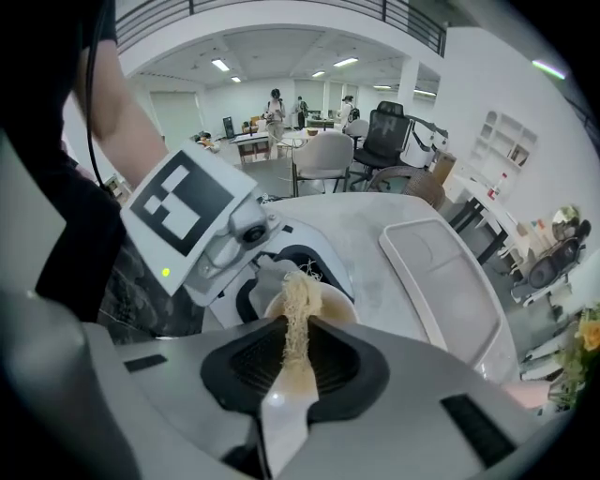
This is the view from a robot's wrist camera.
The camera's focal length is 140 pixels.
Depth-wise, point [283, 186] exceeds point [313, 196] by 1.53 m.
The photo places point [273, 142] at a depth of 2.28 m.
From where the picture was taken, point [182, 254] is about 0.07 m away.
